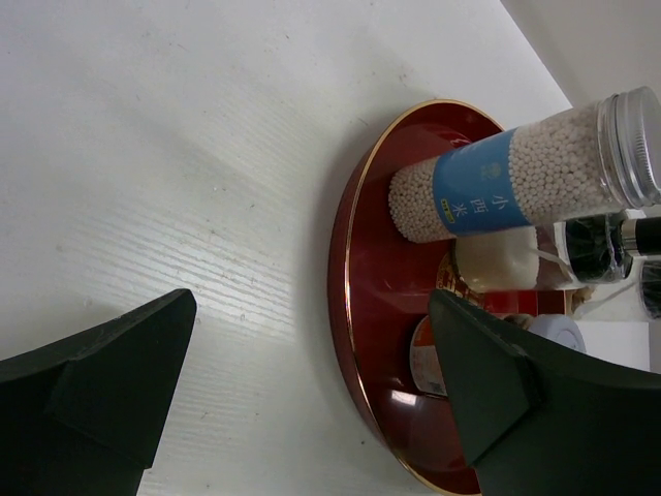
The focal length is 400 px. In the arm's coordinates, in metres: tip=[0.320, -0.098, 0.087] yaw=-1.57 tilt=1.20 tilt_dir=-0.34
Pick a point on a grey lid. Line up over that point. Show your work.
Grey lid: at (636, 105)
Going straight down, the gripper lands at: (221, 307)
Offset right in the picture ≈ 0.121 m
Offset up in the picture ≈ 0.088 m
Picture right, in the arm's axes = (cos(yaw), sin(yaw)) = (cos(-1.57), sin(-1.57)) = (0.001, -1.000)
Picture up, in the arm's axes = (-sin(yaw), cos(yaw)) = (1.000, 0.001)
Move = offset right · picture right + offset up · picture up = 0.121 · (0.001, -1.000) + 0.088 · (1.000, 0.001) = (0.088, -0.121) m
Target = tip + move = (0.320, -0.098) + (0.088, -0.121) = (0.408, -0.219) m
Length of the move = √(0.088² + (-0.121)²) = 0.150 m
Lined up before moving (within 0.02 m)? 0.150 ≥ 0.02, so no
